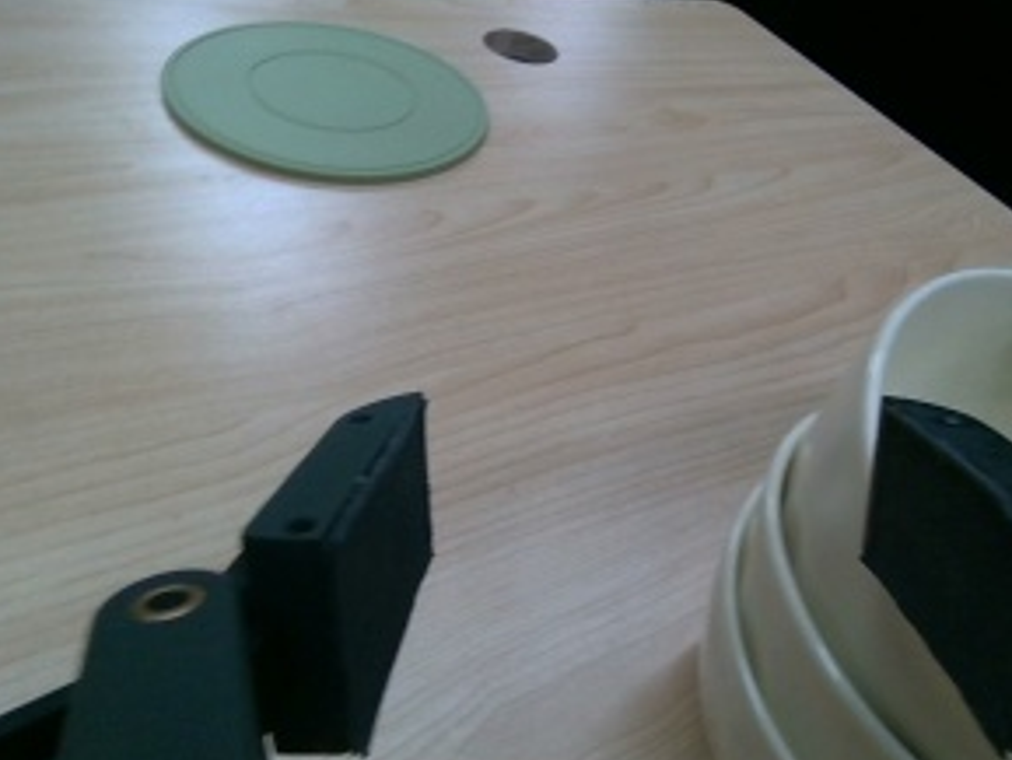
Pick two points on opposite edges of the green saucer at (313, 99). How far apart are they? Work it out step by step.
Actual size ≈ 15.6 cm
Opposite edges: (161, 86), (486, 116)
Apparent size = √((486 − 161)² + (116 − 86)²) = 326 px
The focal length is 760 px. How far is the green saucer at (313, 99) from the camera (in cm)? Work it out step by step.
Depth = focal length × actual size / apparent size = 760 × 15.6 / 326 = 36.4 cm
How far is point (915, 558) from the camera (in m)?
0.088
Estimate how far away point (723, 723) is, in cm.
17.3
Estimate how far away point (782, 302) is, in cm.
36.9
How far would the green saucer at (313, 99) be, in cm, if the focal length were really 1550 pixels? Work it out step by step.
Depth = focal length × actual size / apparent size = 1550 × 15.6 / 326 = 74.2 cm
